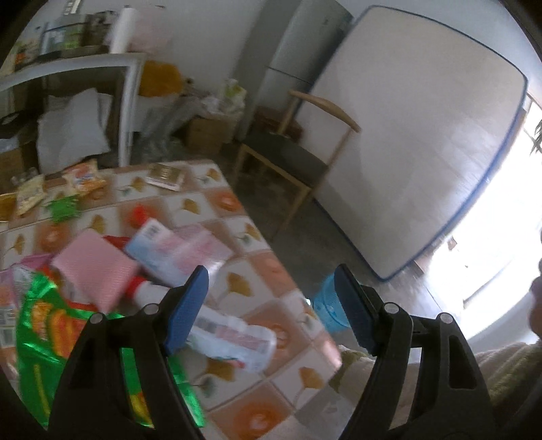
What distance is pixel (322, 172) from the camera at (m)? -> About 1.022m from the camera.
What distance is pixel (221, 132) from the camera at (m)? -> About 1.461m from the camera.
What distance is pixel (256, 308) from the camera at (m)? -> About 0.310m from the camera.
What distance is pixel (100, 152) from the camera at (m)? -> About 0.999m from the camera.
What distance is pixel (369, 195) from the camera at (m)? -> About 1.279m from the camera.
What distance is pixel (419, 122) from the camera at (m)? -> About 0.956m from the camera.
